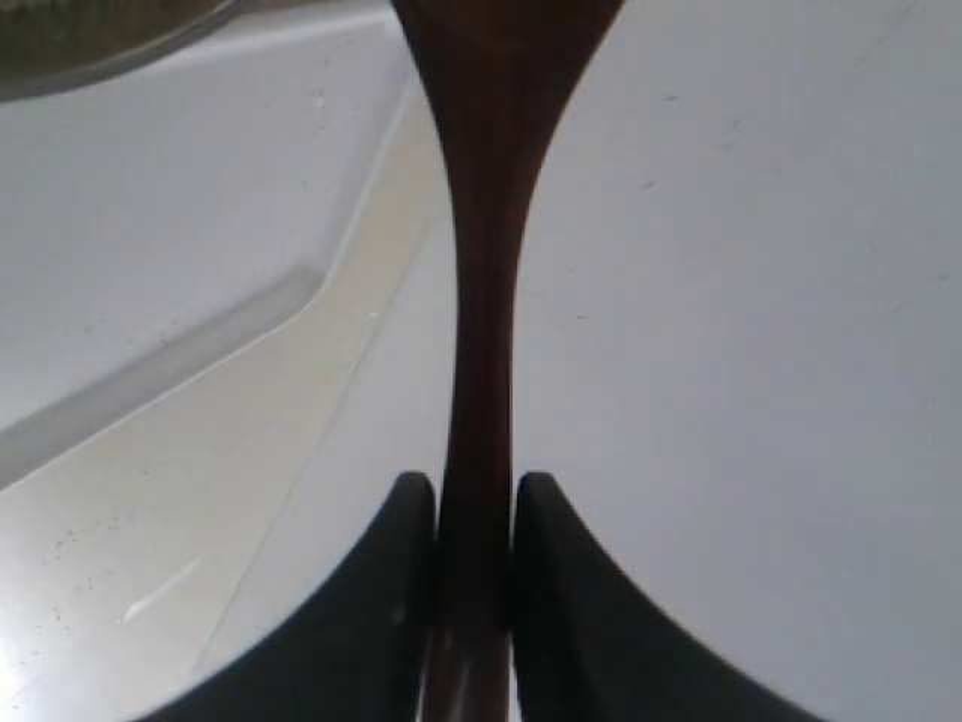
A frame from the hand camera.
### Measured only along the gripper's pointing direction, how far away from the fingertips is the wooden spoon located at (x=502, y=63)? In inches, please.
approximately 0.5 inches

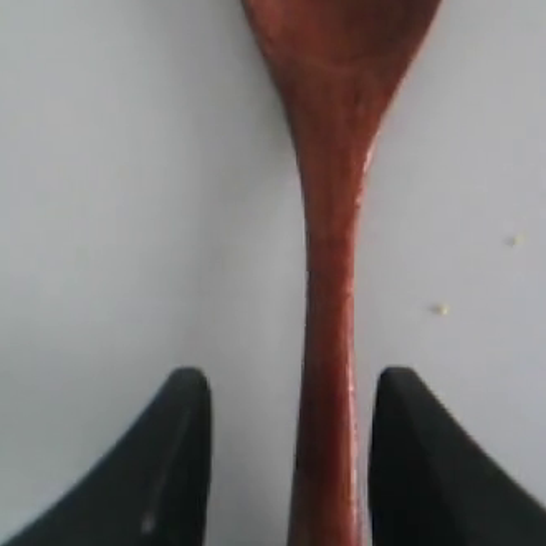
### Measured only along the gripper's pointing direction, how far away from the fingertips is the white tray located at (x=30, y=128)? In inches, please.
approximately 2.3 inches

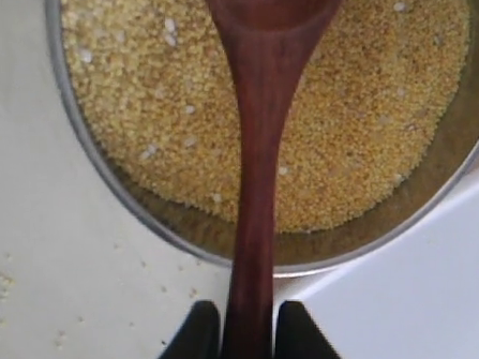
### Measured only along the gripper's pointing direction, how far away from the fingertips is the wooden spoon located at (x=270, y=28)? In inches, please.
approximately 0.8 inches

